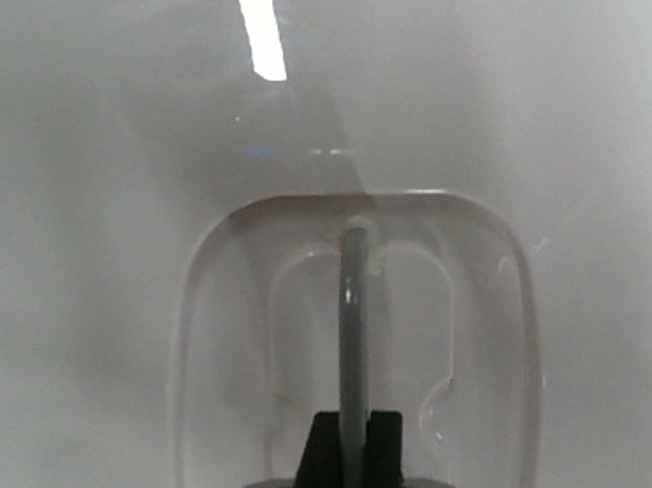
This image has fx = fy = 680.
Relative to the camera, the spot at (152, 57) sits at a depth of 7.2 inches.
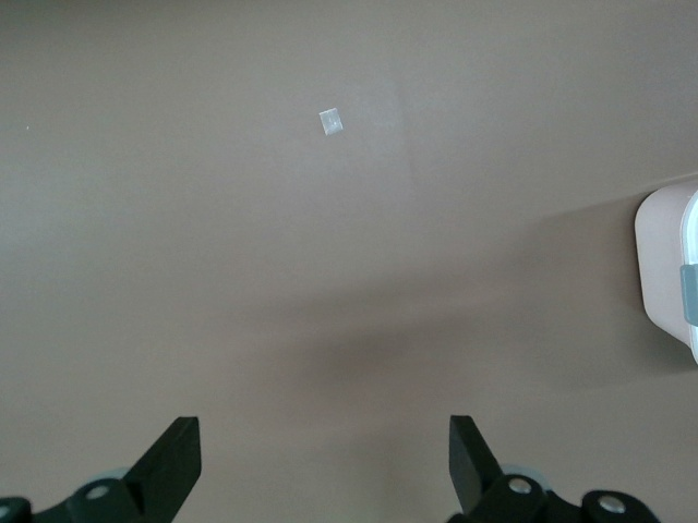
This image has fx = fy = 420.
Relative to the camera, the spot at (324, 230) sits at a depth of 23.2 inches.
